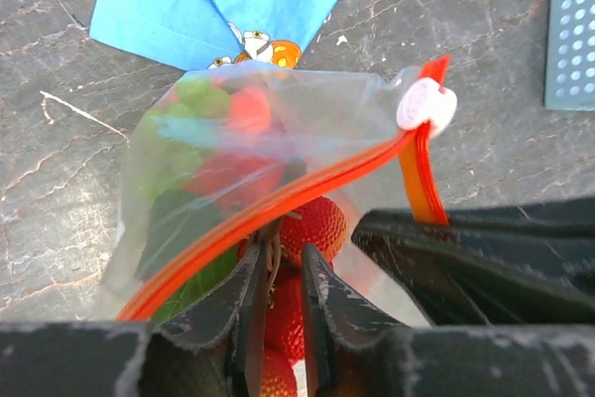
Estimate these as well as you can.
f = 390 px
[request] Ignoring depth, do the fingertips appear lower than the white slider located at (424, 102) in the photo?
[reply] Yes.
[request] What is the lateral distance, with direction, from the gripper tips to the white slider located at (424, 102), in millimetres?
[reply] Should be 40 mm right.
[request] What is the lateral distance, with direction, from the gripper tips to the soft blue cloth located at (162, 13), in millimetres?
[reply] Should be 97 mm left.
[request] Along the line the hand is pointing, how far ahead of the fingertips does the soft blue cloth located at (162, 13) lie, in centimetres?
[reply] That'd be 23.3 cm.
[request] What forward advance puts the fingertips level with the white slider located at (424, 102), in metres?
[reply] It's 0.009 m.
